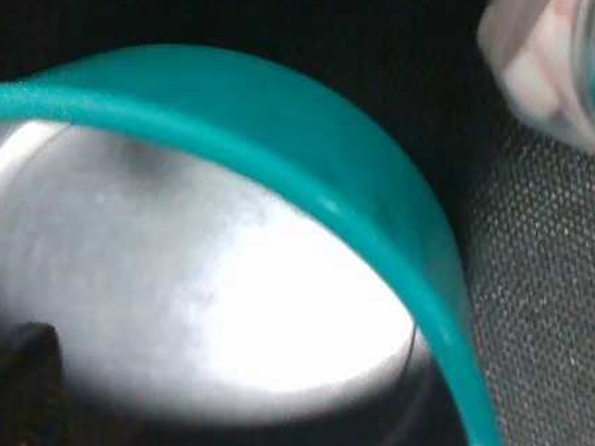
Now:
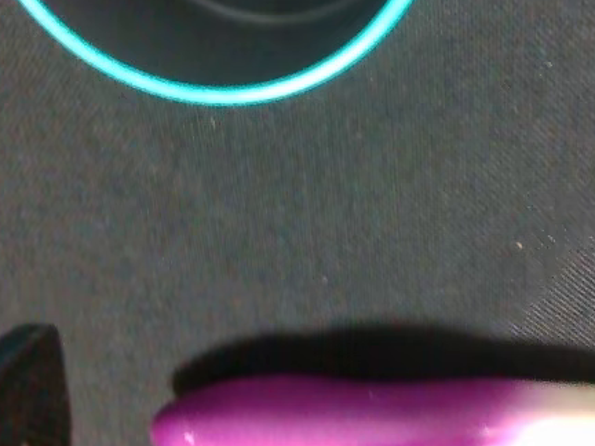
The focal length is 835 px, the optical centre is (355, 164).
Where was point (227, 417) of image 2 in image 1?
out of view
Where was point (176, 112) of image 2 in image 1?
out of view
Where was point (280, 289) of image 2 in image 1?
out of view
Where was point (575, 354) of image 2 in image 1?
out of view
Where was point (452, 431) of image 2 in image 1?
out of view
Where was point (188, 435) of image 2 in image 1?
out of view
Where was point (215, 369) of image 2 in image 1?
out of view
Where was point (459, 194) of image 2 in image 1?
out of view
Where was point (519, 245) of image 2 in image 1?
out of view
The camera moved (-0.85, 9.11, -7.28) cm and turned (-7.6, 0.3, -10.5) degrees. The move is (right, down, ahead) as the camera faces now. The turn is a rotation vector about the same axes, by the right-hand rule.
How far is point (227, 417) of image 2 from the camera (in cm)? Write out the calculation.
Match in image 1: out of view, so can't triangulate
Depth by eye ≈ 30.0 cm
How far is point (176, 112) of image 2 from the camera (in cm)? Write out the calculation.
Match in image 1: out of view, so can't triangulate
Depth by eye ≈ 28.6 cm
